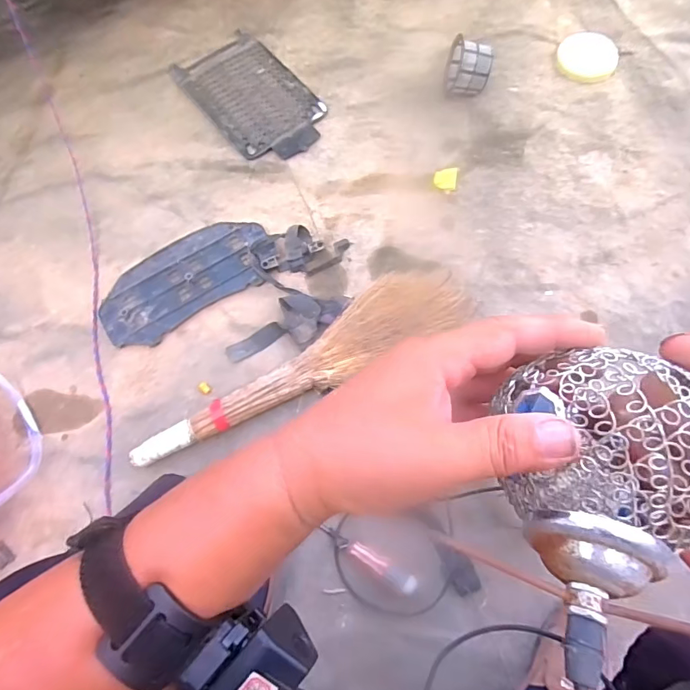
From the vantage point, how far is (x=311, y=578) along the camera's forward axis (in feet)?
2.243

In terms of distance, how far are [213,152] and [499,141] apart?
615 millimetres

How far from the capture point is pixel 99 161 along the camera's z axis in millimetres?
942

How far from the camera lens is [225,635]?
205mm

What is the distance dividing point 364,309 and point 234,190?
405mm

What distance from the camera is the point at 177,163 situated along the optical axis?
0.948m

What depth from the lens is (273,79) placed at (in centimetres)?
100.3

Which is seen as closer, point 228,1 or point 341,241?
point 341,241

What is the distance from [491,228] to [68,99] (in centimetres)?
97.1

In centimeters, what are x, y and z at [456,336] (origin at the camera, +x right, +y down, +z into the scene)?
(5.0, -0.4, 19.9)

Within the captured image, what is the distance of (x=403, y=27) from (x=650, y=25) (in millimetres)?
597

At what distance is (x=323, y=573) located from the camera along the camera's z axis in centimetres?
68.6

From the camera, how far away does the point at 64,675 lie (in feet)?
0.583

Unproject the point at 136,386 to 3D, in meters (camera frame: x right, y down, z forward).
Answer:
(-0.377, 0.076, 0.799)

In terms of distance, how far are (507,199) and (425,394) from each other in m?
0.825

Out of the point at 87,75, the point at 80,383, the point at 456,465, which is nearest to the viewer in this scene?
the point at 456,465

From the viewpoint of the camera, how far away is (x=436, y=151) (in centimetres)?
93.0

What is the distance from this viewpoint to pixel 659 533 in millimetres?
167

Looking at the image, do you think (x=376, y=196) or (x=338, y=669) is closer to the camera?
(x=338, y=669)

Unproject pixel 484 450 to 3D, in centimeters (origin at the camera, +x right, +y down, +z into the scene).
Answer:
(5.5, 4.2, 17.5)

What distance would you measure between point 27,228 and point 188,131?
38.5 centimetres

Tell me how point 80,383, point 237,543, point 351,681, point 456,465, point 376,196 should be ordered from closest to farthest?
1. point 456,465
2. point 237,543
3. point 351,681
4. point 80,383
5. point 376,196

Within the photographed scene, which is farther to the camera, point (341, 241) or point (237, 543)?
point (341, 241)
